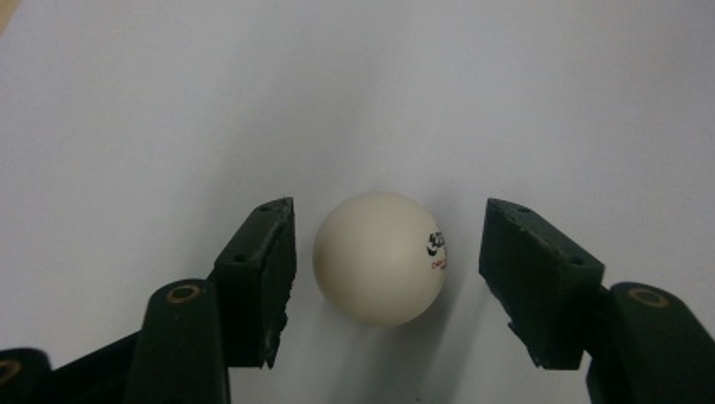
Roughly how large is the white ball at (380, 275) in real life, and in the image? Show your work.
Physical size: about 3.9 cm
Edges: (380, 192), (380, 324)
Apparent size = 324 - 192 = 132 px
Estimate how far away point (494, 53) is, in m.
0.150
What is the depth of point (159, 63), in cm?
17.6
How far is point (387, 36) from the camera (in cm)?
16.0
